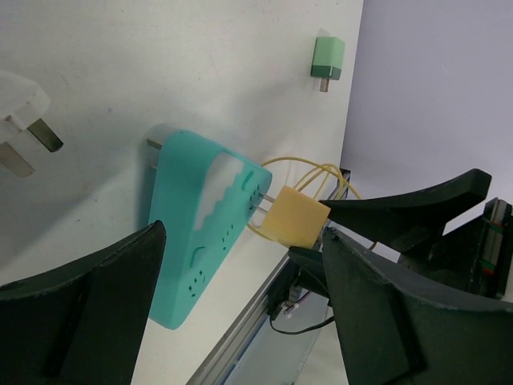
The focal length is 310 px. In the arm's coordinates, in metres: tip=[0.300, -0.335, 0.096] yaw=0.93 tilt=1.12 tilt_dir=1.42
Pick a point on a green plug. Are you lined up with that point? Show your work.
Green plug: pixel (329, 52)
Where the gripper would land if lowered straight down: (124, 194)
Gap right in the image ≈ 0.281 m
Gap up in the image ≈ 0.073 m
Image right, in the arm's axes = (cos(yaw), sin(yaw)) = (cos(0.93), sin(0.93)) = (0.598, 0.802)
Image up, in the arm's axes = (-sin(yaw), cos(yaw)) = (-0.802, 0.598)
Move = gap right × image right + gap up × image up = 0.281 × (0.598, 0.802) + 0.073 × (-0.802, 0.598) = (0.109, 0.269) m
Target = tip + move = (0.300, -0.335) + (0.109, 0.269) = (0.409, -0.066) m
Length of the move = √(0.109² + 0.269²) = 0.290 m
Lined up (within 0.02 m)? 0.290 ≥ 0.02, so no
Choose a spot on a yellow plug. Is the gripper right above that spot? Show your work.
Yellow plug: pixel (294, 220)
Where the gripper would land if lowered straight down: (124, 194)
Gap right in the image ≈ 0.087 m
Gap up in the image ≈ -0.040 m
Image right, in the arm's axes = (cos(yaw), sin(yaw)) = (cos(0.93), sin(0.93)) = (0.598, 0.802)
Image up, in the arm's axes = (-sin(yaw), cos(yaw)) = (-0.802, 0.598)
Move = gap right × image right + gap up × image up = 0.087 × (0.598, 0.802) + (-0.040) × (-0.802, 0.598) = (0.084, 0.046) m
Target = tip + move = (0.300, -0.335) + (0.084, 0.046) = (0.384, -0.289) m
Length of the move = √(0.084² + 0.046²) = 0.096 m
Lined up (within 0.02 m)? 0.096 ≥ 0.02, so no
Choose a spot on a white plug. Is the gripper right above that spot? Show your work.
White plug: pixel (24, 100)
Where the gripper would land if lowered straight down: (124, 194)
Gap right in the image ≈ -0.053 m
Gap up in the image ≈ 0.063 m
Image right, in the arm's axes = (cos(yaw), sin(yaw)) = (cos(0.93), sin(0.93)) = (0.598, 0.802)
Image up, in the arm's axes = (-sin(yaw), cos(yaw)) = (-0.802, 0.598)
Move = gap right × image right + gap up × image up = -0.053 × (0.598, 0.802) + 0.063 × (-0.802, 0.598) = (-0.082, -0.005) m
Target = tip + move = (0.300, -0.335) + (-0.082, -0.005) = (0.218, -0.340) m
Length of the move = √((-0.082)² + (-0.005)²) = 0.082 m
Lined up (within 0.02 m)? 0.082 ≥ 0.02, so no
